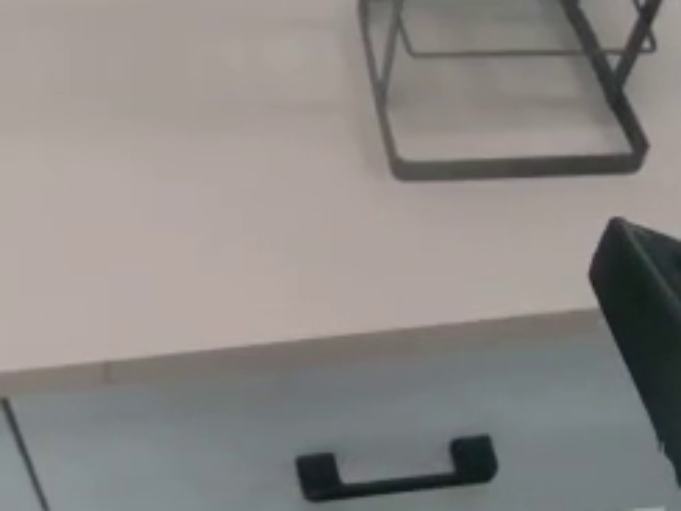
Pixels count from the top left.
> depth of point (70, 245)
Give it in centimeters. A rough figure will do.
The depth is 35 centimeters.
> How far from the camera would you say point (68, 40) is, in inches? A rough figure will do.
18 inches or so.
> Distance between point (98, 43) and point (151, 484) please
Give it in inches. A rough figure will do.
Roughly 9 inches in a straight line.
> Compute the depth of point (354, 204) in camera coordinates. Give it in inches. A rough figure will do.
About 15 inches.
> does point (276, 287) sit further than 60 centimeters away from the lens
no
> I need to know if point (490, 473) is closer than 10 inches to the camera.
no
